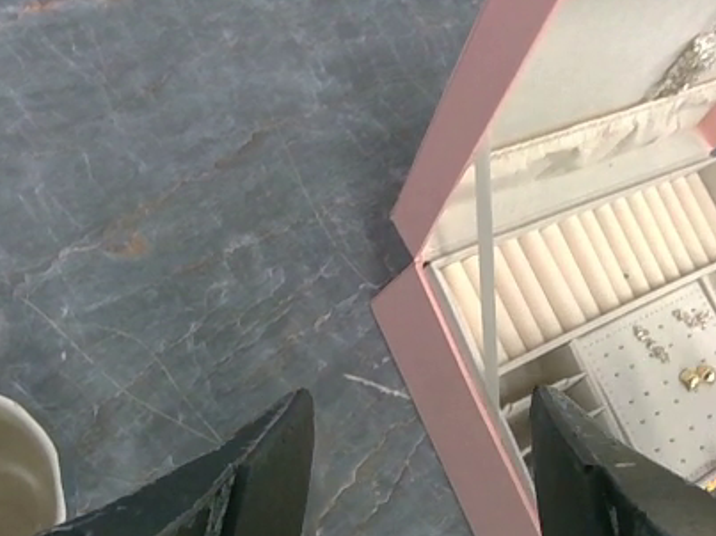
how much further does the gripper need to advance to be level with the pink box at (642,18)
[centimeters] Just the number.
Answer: 19.6
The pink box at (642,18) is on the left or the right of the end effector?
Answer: right
